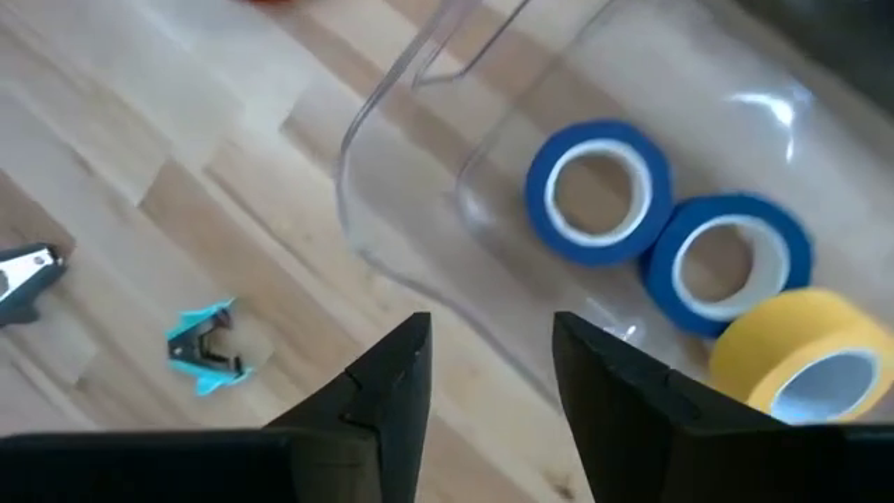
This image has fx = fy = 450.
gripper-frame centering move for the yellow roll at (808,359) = right: 0.117 metres / down: 0.038 metres
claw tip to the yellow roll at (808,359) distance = 0.130 metres
